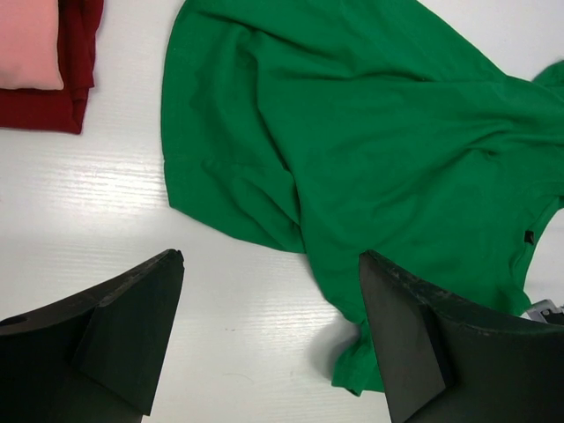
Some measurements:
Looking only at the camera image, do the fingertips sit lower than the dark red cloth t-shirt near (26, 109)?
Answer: yes
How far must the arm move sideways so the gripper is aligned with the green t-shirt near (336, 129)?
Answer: right by 6.1 centimetres
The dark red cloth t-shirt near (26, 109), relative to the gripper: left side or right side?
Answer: left
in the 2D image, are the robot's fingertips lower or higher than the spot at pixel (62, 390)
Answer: higher
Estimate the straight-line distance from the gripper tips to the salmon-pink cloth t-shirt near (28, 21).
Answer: 24.9 centimetres
